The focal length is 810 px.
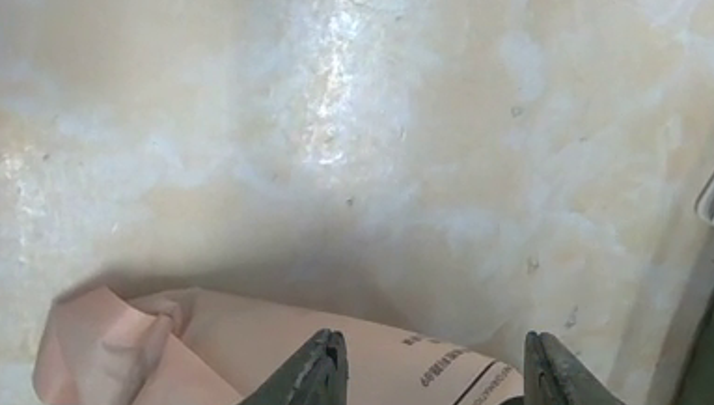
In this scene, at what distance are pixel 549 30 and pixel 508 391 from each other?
0.119 meters

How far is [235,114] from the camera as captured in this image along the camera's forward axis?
0.229m

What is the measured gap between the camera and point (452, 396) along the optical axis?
0.208 meters

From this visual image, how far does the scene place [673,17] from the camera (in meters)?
0.279

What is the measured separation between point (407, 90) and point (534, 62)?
0.047 m

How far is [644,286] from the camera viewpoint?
0.330m

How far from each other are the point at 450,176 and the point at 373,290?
46mm

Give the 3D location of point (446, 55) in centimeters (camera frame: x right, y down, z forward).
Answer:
(2.8, -4.5, 24.8)

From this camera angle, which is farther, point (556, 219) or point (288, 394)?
point (556, 219)

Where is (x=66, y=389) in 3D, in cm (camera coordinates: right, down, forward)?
(-8.1, 5.3, 23.3)

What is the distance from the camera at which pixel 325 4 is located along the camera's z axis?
8.92 inches

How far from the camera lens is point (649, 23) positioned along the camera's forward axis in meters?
0.275

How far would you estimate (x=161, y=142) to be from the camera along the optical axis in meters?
0.223

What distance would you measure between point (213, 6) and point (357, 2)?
4.0 cm

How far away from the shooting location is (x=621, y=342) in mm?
338

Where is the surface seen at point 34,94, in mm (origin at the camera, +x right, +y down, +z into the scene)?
(-78, -26, 206)

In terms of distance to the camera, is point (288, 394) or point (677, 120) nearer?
point (288, 394)

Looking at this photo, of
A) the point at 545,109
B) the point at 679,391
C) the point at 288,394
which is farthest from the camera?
the point at 679,391

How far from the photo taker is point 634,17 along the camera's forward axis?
0.272 m

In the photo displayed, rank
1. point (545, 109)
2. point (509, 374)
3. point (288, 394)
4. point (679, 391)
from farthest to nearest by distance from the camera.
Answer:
point (679, 391) → point (545, 109) → point (509, 374) → point (288, 394)

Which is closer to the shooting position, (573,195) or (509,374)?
(509,374)

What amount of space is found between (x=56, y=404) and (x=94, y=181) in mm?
68
